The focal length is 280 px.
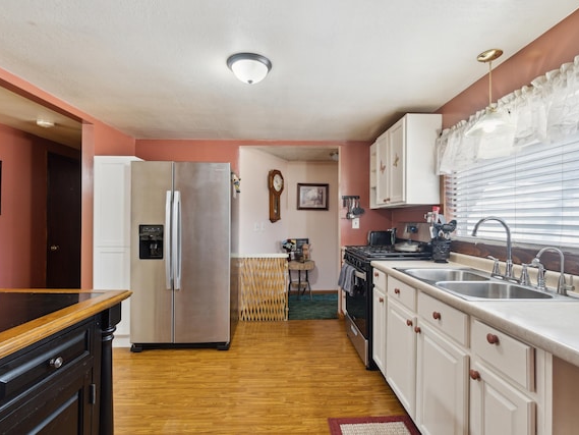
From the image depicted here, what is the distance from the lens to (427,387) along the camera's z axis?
57.1 inches

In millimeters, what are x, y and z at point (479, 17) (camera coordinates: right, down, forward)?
(935, -980, 1376)

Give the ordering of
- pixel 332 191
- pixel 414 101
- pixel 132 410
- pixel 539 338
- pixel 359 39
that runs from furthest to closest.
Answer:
pixel 332 191 > pixel 414 101 > pixel 132 410 > pixel 359 39 > pixel 539 338

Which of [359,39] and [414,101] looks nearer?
[359,39]

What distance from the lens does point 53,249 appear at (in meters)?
3.67

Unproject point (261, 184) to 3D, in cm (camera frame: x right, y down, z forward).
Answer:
(-42, -48, 415)

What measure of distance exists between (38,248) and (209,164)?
2.56m

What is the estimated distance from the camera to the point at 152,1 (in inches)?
50.6

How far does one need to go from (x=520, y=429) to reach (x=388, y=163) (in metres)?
2.28

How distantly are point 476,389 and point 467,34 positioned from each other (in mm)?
1720

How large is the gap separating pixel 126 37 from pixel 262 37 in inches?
29.5

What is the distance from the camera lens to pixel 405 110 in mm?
2592

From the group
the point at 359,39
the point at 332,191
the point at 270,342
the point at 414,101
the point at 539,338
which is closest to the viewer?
the point at 539,338

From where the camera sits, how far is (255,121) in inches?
114

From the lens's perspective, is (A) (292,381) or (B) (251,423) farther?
(A) (292,381)

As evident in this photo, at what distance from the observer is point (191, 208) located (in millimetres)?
2662

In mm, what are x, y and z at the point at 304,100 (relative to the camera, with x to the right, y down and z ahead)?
(128, -983, 2355)

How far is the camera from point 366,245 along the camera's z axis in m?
3.48

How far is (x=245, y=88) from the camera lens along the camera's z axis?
2.14 meters

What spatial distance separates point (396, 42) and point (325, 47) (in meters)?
0.40

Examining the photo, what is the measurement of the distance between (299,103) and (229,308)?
6.59 feet

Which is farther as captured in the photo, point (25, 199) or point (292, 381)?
point (25, 199)

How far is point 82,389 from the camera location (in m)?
1.10
